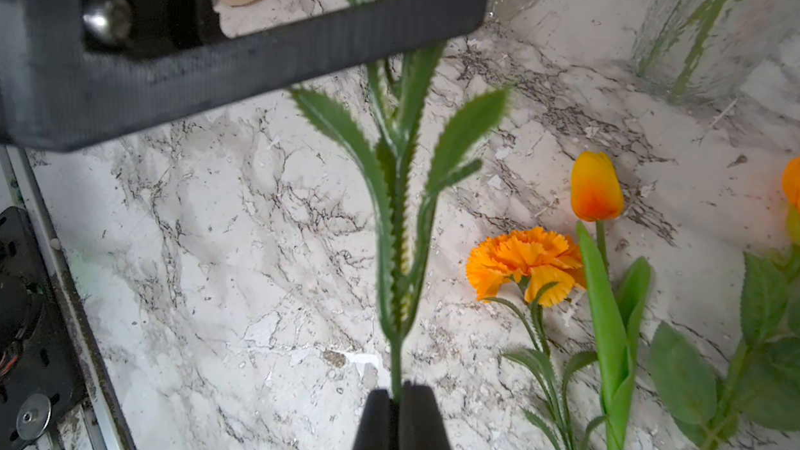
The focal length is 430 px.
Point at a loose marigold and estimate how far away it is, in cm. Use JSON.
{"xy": [524, 260], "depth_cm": 26.2}
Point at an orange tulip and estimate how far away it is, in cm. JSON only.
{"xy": [597, 187], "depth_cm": 27.2}
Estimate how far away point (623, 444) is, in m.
0.239
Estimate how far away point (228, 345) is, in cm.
32.8
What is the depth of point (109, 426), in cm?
32.2
